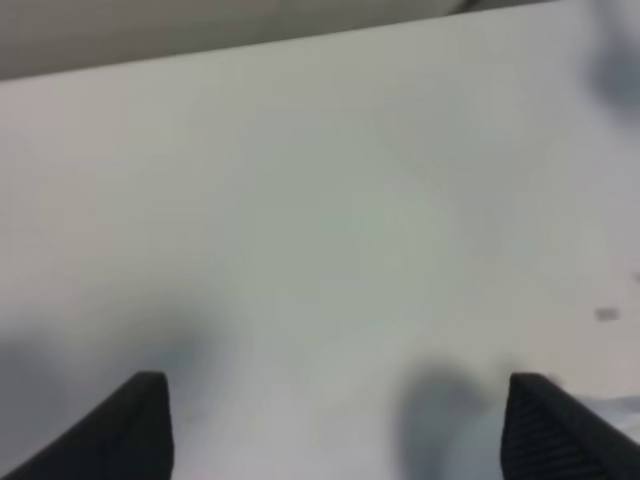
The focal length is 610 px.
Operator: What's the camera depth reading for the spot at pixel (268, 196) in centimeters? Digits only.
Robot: 24.8
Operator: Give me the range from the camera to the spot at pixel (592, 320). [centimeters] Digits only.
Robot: 36.7
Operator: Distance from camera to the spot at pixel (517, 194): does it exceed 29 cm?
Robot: yes
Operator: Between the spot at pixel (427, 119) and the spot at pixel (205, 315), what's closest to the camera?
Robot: spot at pixel (205, 315)
